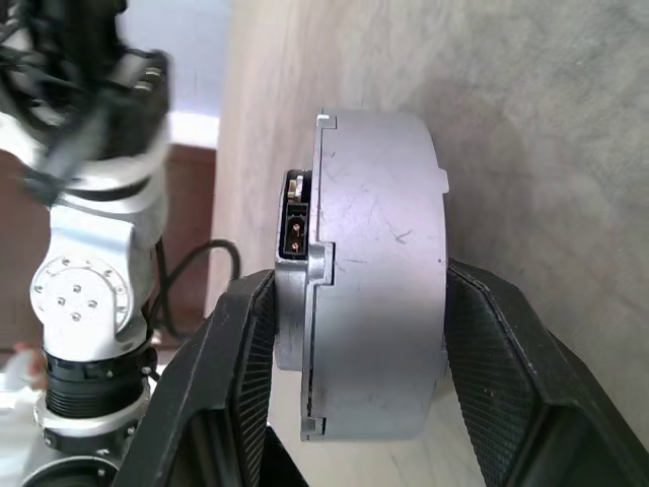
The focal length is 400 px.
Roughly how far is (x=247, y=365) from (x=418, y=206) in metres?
0.048

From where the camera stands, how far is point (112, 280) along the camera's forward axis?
0.723 feet

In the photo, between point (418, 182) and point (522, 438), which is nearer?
point (522, 438)

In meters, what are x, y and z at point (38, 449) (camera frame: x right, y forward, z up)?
(-0.175, 0.246, -0.129)

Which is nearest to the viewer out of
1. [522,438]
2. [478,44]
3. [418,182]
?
[522,438]

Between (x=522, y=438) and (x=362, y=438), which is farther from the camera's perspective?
(x=362, y=438)

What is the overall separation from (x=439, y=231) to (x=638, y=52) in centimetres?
5.2

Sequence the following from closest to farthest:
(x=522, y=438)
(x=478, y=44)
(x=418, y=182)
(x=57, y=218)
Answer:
(x=522, y=438), (x=418, y=182), (x=478, y=44), (x=57, y=218)

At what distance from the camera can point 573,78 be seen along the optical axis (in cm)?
9.0

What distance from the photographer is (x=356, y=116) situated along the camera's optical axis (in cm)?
10.7

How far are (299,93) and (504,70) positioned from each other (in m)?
0.191

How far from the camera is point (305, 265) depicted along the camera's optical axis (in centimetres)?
9.0

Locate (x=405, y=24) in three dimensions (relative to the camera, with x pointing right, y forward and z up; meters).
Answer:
(0.034, 0.158, 0.087)

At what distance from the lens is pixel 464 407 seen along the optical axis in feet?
0.279

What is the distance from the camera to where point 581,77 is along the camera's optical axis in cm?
8.8

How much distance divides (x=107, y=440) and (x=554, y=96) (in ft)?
0.957

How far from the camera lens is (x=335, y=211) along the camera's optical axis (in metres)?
0.086

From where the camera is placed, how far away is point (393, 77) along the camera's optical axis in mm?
164

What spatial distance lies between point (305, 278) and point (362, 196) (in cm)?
2.2

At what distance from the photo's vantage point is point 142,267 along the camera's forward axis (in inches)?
9.22

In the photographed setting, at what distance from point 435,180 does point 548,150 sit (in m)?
0.030

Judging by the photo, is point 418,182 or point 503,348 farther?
point 418,182

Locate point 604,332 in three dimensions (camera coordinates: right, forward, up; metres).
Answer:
(0.060, 0.082, -0.019)
